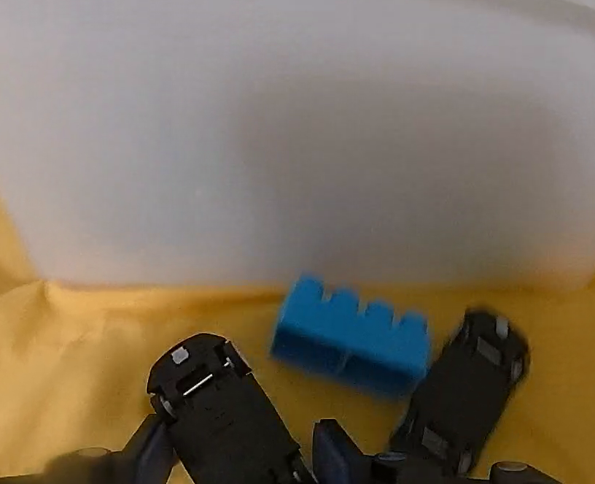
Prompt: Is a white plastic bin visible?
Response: yes

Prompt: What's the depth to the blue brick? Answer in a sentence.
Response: In this image, the depth of the blue brick is roughly 6.6 inches.

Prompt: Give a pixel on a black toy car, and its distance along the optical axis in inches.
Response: x=234, y=446, 5.2 inches

